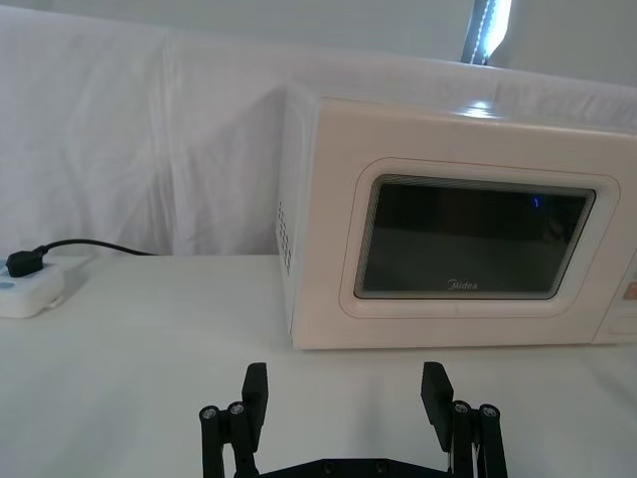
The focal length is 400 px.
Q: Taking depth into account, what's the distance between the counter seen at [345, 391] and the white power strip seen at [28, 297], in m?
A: Roughly 0.341 m
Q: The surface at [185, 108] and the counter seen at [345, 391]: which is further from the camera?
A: The surface at [185, 108]
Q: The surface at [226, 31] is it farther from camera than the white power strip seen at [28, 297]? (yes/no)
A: Yes
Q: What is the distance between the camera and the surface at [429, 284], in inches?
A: Roughly 15.8 in
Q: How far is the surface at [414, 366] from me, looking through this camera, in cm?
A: Roughly 41.7 cm
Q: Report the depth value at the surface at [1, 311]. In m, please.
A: Roughly 0.414 m
